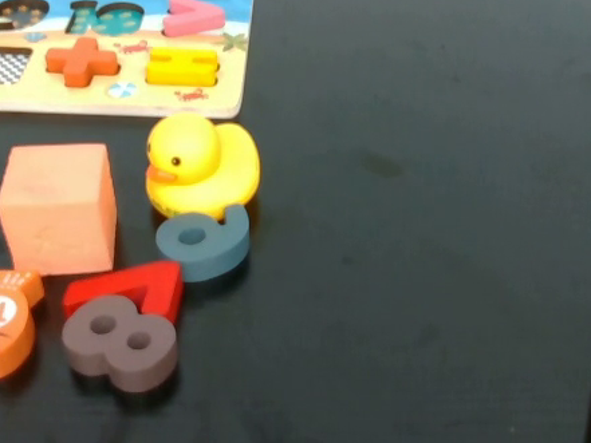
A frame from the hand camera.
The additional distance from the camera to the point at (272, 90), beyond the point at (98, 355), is 0.121 metres.
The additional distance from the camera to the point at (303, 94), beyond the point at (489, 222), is 0.058 metres.
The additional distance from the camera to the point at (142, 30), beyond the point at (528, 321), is 0.114 metres.
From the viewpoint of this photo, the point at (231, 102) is 0.362 metres away.
